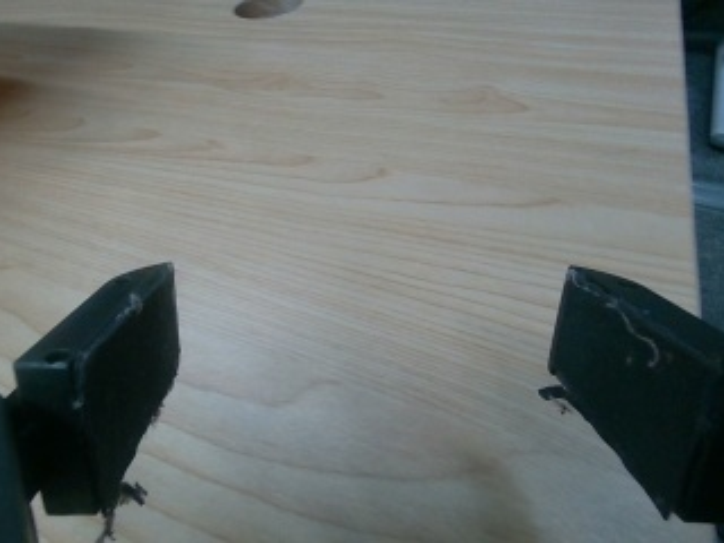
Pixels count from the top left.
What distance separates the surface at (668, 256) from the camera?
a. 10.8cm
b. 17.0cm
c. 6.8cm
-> b
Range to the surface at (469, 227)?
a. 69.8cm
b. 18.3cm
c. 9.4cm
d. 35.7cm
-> b
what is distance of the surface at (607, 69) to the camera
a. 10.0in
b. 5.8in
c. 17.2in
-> a
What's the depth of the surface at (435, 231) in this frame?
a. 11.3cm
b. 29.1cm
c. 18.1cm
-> c
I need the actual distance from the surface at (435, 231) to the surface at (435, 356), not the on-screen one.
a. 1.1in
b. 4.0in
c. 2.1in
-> c
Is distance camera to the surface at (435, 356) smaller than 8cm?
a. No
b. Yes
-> a
